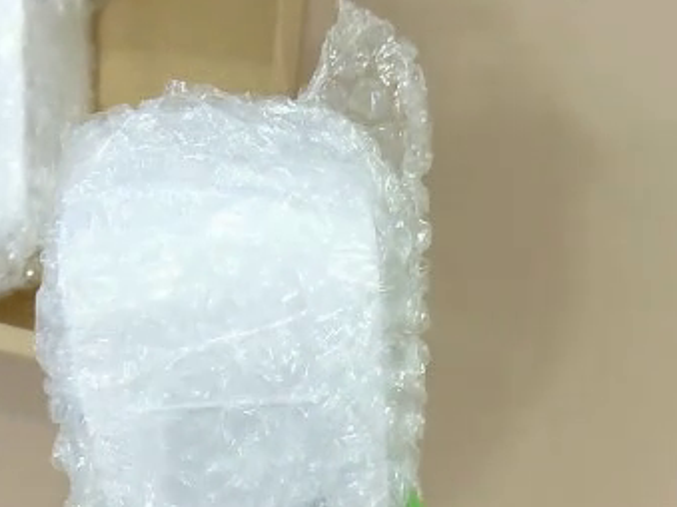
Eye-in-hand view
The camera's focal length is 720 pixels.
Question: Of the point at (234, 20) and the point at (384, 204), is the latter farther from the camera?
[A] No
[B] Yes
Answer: [A]

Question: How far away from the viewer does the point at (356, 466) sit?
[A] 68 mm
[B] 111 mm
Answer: [B]

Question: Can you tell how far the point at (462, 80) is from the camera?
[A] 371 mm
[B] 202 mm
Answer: [A]

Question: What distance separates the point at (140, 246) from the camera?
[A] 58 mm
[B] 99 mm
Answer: [B]

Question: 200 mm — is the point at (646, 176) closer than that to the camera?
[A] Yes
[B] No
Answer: [B]

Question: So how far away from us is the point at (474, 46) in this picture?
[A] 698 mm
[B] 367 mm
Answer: [B]

